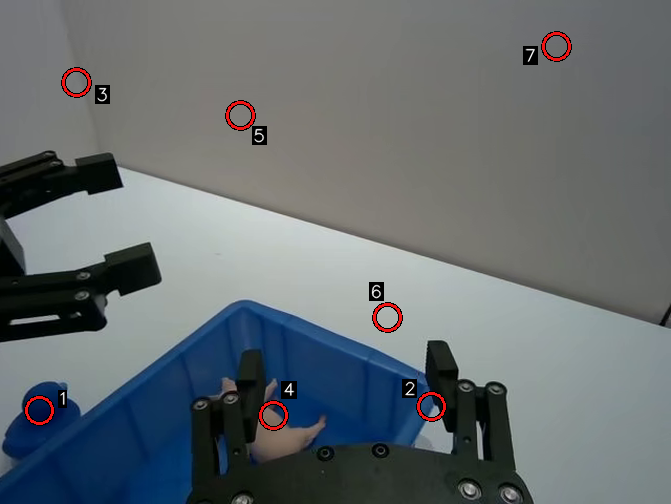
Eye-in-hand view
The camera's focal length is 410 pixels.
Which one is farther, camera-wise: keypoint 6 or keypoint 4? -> keypoint 6
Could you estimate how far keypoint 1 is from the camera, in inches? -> about 11.5 inches
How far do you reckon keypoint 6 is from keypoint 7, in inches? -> about 12.1 inches
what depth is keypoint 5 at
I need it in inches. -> about 23.5 inches
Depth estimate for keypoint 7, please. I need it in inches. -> about 14.9 inches
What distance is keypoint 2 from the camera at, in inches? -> about 10.4 inches
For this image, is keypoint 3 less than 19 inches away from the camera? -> no
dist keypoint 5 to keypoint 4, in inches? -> about 17.5 inches
